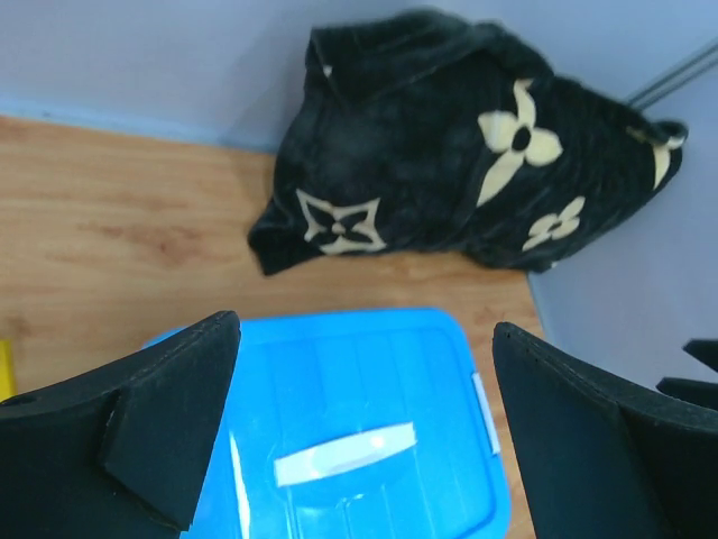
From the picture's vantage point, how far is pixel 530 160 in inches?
21.50

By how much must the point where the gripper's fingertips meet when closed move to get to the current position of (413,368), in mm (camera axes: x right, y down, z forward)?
(47, 74, 278)

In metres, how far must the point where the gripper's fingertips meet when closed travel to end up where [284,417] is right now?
0.23

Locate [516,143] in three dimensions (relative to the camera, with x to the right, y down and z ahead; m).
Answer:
(0.181, -0.157, 0.525)

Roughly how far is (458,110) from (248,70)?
256 mm

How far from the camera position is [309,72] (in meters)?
0.47

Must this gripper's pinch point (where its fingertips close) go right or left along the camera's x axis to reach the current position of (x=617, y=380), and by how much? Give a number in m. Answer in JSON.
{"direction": "right", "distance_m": 0.055}

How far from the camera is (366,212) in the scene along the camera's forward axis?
0.56 meters

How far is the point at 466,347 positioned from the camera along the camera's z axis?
0.47m

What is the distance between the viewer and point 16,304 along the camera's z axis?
42.4 cm

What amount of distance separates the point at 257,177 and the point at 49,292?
295 mm

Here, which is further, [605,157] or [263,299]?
[605,157]

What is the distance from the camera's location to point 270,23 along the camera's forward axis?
46.6cm

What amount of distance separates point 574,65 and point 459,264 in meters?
0.36

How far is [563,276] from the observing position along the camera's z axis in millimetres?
909

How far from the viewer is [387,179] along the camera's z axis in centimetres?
51.7

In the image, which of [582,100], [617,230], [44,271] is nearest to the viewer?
[44,271]

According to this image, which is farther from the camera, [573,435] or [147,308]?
[147,308]

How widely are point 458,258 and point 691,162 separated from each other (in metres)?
0.41

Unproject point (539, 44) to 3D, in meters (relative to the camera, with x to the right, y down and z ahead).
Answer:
(0.234, -0.309, 0.585)

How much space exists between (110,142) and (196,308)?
0.23 metres

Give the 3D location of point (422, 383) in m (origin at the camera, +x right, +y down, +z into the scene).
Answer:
(0.055, 0.107, 0.428)

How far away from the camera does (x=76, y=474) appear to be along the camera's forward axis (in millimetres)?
69

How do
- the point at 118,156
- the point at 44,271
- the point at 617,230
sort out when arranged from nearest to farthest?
1. the point at 44,271
2. the point at 118,156
3. the point at 617,230

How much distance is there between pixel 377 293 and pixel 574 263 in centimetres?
46.5

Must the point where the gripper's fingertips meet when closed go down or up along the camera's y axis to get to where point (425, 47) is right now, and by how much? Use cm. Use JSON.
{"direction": "up", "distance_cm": 23.7}

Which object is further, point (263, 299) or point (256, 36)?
point (263, 299)
